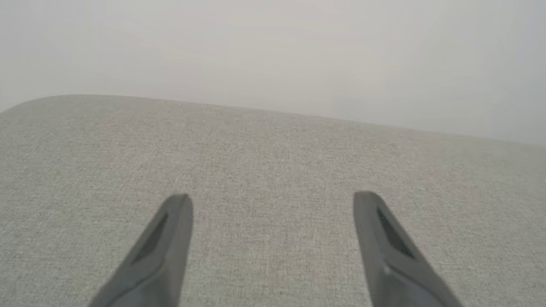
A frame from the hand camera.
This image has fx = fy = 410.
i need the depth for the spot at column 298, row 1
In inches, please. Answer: 23.7 in
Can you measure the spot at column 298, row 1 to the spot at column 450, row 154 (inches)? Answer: 13.3 in
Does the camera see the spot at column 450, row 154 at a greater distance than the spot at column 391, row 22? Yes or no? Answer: no
